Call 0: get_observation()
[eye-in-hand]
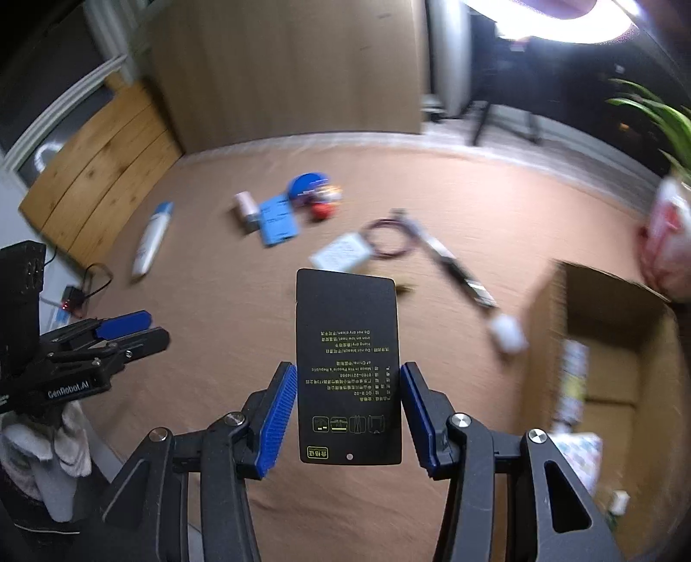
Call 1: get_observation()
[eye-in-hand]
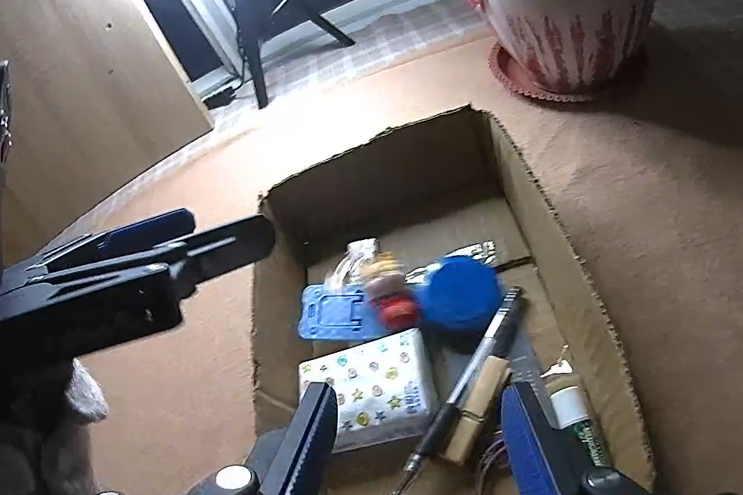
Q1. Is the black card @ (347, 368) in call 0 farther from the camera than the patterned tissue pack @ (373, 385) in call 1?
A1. nope

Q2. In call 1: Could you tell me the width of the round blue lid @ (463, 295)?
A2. 0.05 m

